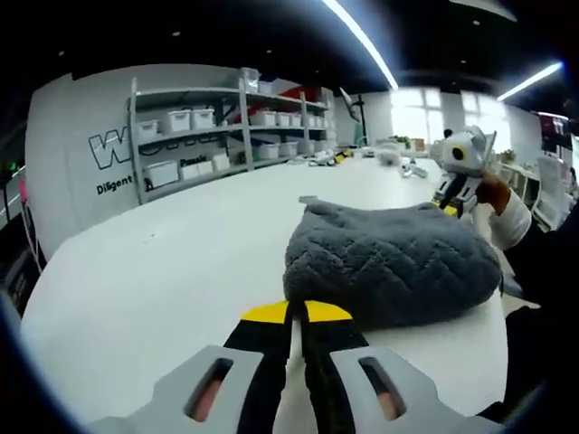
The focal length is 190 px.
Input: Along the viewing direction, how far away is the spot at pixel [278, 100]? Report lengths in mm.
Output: 3033 millimetres
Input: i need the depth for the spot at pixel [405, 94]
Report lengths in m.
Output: 3.928 metres
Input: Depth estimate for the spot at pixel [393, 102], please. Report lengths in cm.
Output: 424.6 centimetres
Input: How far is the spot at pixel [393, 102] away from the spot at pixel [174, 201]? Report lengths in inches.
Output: 231.6 inches
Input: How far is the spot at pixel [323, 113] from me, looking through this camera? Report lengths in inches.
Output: 176.0 inches
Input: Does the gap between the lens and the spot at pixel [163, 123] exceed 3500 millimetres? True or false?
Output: false
